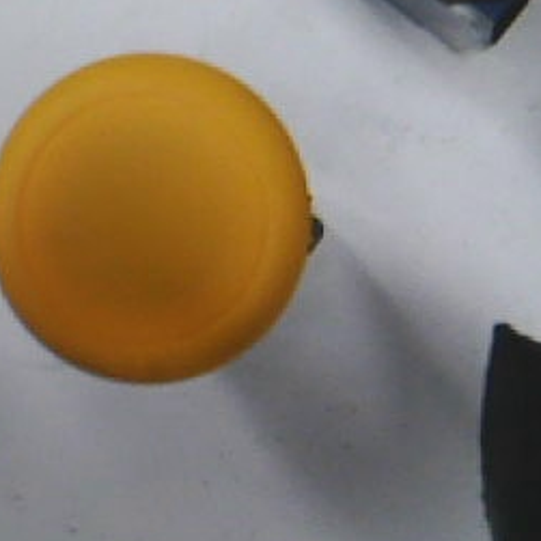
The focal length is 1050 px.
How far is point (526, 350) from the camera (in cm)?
10.9
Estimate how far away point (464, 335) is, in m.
0.19
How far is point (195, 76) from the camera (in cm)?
12.2
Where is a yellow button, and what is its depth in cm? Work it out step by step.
Pixel: (151, 205)
Endpoints: (148, 54), (148, 380)
Span in pixels = 380 − 54 = 326 px
True span ≈ 3.8 cm
Depth = focal length × true span ÷ span in pixels = 1050 × 3.8 ÷ 326 = 12.2 cm
